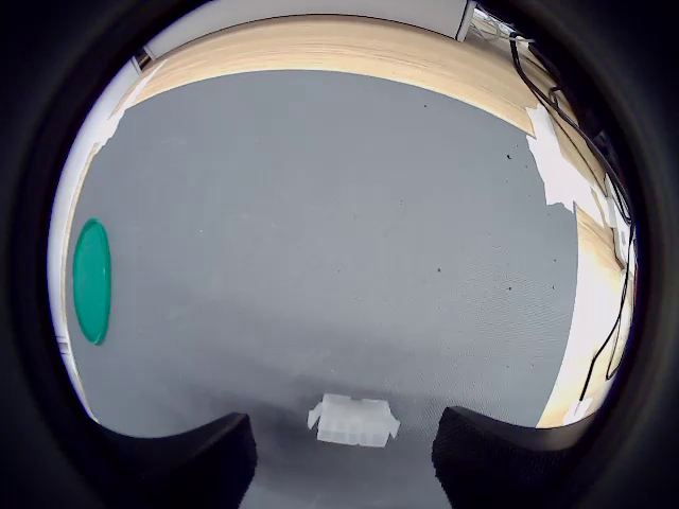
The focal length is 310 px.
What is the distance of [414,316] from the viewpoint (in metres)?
0.107

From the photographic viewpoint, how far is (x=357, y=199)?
11.4 cm

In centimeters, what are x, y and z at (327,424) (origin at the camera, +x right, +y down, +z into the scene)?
(-0.5, 5.1, 8.1)

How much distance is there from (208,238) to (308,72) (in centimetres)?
10.0

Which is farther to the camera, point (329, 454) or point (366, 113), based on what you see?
point (366, 113)

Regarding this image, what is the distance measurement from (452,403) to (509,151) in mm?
123

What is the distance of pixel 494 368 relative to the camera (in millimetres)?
102

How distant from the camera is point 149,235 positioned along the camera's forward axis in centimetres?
11.5

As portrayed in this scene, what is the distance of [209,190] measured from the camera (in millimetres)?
117

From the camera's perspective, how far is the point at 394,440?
9.9 cm

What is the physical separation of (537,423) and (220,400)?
0.166 metres

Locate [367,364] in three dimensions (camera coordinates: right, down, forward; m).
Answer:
(0.009, 0.037, 0.104)

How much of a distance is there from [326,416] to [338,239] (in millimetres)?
64

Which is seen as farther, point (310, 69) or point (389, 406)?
point (310, 69)

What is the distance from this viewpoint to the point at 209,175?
0.118 m

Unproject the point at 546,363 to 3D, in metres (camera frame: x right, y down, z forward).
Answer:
(0.102, 0.050, 0.100)

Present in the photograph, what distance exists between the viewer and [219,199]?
11.6 cm

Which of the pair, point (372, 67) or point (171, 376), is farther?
point (372, 67)

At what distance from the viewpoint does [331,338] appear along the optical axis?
4.18 inches

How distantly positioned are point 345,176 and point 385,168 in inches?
0.66

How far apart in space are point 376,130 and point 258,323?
0.306 feet
